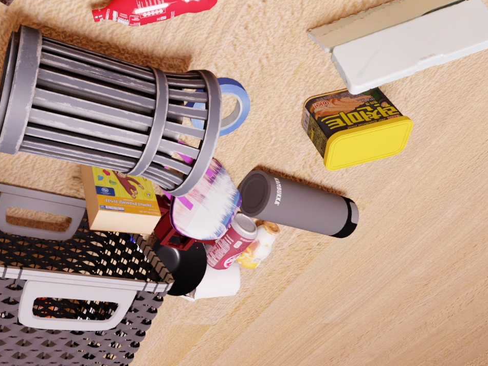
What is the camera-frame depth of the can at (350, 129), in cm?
72.5
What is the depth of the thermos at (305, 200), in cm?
86.5
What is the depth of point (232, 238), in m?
0.873
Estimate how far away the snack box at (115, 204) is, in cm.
67.5
